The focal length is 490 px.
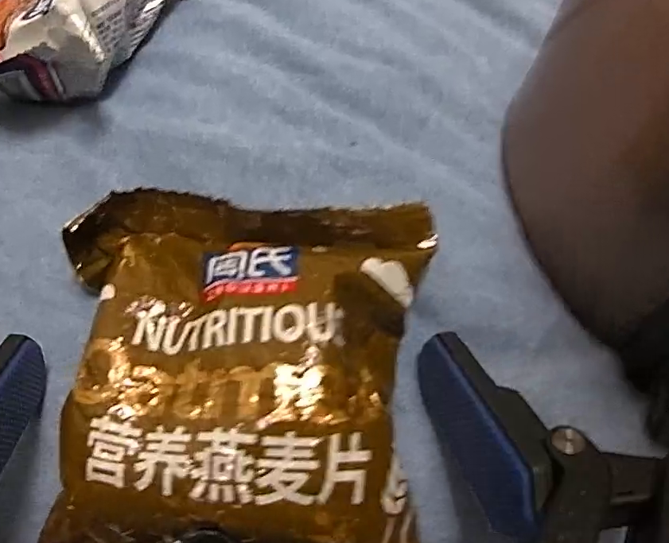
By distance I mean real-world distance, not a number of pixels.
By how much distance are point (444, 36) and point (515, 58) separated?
32 millimetres

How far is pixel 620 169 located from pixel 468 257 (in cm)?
4.8

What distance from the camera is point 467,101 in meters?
0.162

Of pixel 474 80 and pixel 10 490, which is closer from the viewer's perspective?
pixel 10 490

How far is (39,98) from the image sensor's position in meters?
0.133

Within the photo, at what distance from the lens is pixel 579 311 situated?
0.432 ft

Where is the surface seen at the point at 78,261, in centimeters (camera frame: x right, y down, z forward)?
(-6.2, -0.1, 10.8)

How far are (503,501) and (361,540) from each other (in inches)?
1.02

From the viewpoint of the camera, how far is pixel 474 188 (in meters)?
0.144

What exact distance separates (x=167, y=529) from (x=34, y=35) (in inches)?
5.37

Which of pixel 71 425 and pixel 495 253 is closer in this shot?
pixel 71 425

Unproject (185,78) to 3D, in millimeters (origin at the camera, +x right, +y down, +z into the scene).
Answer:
(-48, -64, 148)

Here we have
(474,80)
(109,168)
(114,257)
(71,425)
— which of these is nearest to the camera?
(71,425)

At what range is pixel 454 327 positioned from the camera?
0.402 feet

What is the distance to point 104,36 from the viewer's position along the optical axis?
0.414 feet

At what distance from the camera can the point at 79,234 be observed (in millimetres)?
104

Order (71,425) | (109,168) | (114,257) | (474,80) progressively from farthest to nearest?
1. (474,80)
2. (109,168)
3. (114,257)
4. (71,425)

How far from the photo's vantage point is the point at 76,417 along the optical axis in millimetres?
84

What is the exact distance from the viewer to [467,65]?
171 millimetres

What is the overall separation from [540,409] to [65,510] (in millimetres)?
110

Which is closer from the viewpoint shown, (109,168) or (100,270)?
(100,270)

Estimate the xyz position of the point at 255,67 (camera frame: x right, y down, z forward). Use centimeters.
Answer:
(-2.5, -6.8, 15.3)
